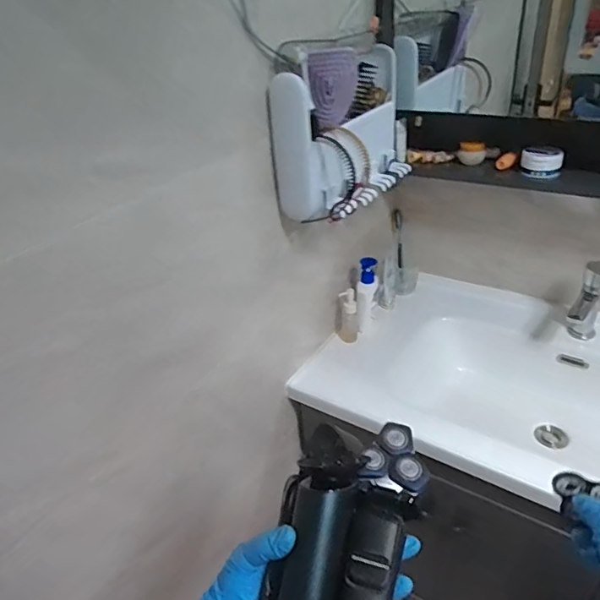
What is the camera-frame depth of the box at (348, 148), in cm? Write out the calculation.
Opposite edges: (339, 40), (339, 219)
True span across the view ≈ 30.8 cm
Span in pixels = 219 - 40 = 179 px
Focal length ≈ 500 px
Distance = focal length * true span / span in pixels = 500 * 30.8 / 179 = 86.0 cm
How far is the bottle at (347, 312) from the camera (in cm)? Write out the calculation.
Opposite edges: (347, 288), (347, 343)
True span across the view ≈ 12.0 cm
Span in pixels = 343 - 288 = 55 px
Distance = focal length * true span / span in pixels = 500 * 12.0 / 55 = 109.1 cm
